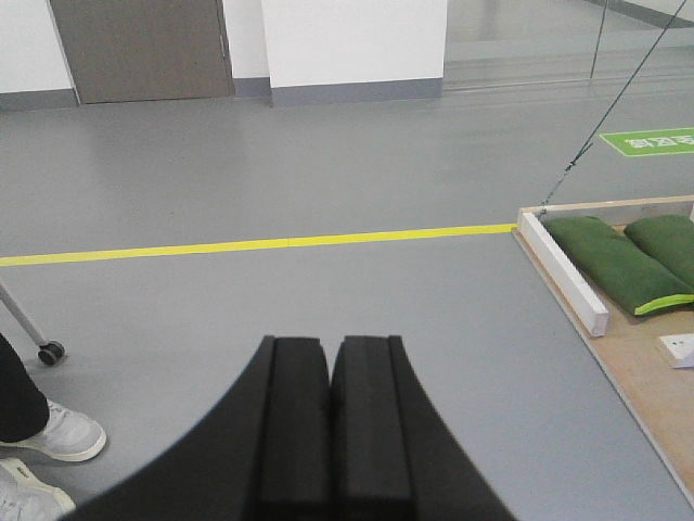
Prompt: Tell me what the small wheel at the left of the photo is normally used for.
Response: It lets the thing it is attached to roll across the floor.

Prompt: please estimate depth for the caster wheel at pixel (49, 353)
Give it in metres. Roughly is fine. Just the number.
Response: 1.3

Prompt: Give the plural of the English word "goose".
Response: The plural of "goose" is "geese".

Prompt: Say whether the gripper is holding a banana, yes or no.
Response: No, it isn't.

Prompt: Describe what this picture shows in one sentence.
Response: Dark gripper jaws point out over a grey floor with a yellow line, with green cushion-like bags on a wooden platform at the right and a person's white shoes at the left.

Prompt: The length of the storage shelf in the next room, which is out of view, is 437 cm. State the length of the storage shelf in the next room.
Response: The storage shelf in the next room is 437 cm long.

